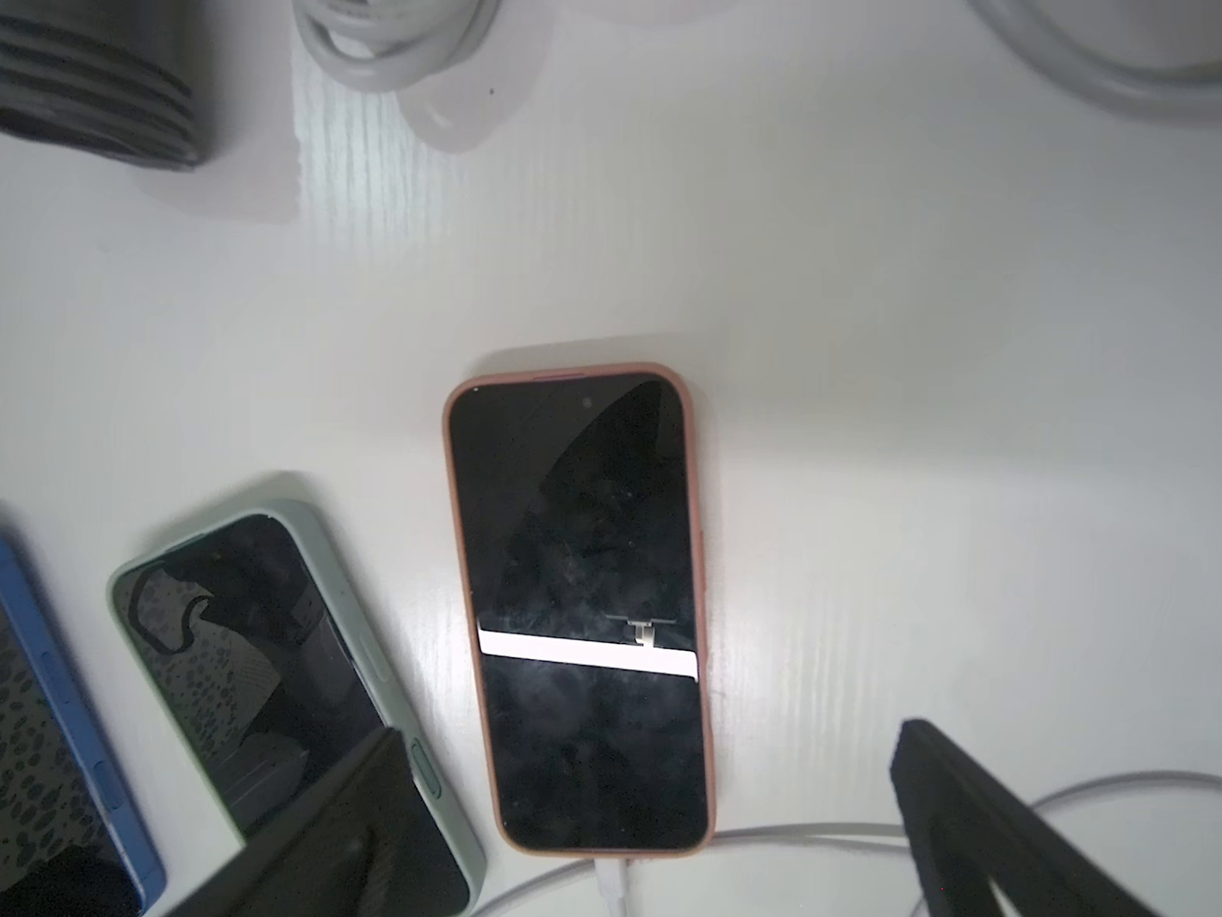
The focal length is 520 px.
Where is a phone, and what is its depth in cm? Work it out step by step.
Location: (573, 445)
Edge pixels: (563, 371), (604, 852)
Span in pixels = √((604 − 563)² + (852 − 371)²) = 483 px
Actual span ≈ 14.7 cm
Distance = focal length × actual span / span in pixels = 520 × 14.7 / 483 = 15.8 cm
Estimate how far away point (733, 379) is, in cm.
16.0
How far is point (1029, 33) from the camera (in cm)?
14.2
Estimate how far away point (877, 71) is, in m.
0.146
